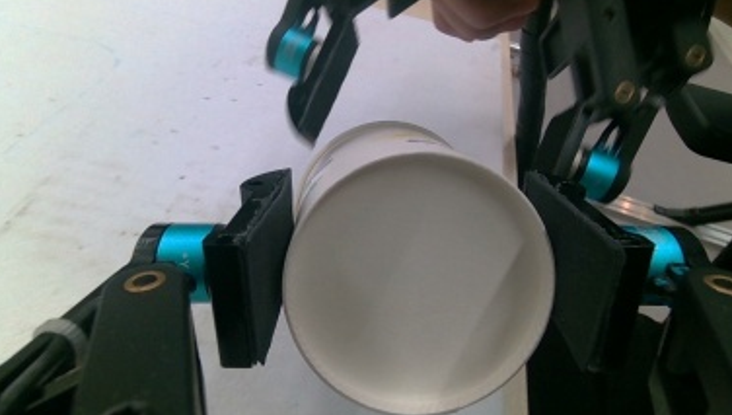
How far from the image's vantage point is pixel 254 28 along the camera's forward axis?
1.284 feet

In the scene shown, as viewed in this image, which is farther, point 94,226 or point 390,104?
point 390,104

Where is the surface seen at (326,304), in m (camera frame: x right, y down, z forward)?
(-0.008, 0.019, 0.084)

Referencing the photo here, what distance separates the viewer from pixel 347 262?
0.275 feet

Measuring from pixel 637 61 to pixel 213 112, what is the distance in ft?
0.856

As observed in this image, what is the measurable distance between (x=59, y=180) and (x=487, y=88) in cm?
33.2

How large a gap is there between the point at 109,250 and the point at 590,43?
0.228 meters

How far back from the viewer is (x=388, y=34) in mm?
425

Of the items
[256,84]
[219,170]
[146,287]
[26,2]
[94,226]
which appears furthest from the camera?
[26,2]

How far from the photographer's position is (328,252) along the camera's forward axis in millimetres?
84

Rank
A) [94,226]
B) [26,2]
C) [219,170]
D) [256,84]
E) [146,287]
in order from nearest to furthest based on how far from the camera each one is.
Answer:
[146,287] < [94,226] < [219,170] < [256,84] < [26,2]

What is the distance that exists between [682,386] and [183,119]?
11.72 inches

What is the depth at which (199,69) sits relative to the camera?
33.3cm

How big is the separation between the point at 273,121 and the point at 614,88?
23.1 cm

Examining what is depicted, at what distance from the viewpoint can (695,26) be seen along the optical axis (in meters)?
0.115

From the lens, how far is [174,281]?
68 millimetres

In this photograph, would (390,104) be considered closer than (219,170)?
No

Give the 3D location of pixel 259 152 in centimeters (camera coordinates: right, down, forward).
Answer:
(-7.0, -3.6, 27.8)

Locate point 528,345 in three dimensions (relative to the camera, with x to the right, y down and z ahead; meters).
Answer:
(0.033, 0.028, 0.085)

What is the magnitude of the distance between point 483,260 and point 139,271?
0.063 metres

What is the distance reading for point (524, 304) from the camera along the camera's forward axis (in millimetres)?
85

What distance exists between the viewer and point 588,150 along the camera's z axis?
0.124 meters

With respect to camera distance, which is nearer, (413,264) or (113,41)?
(413,264)
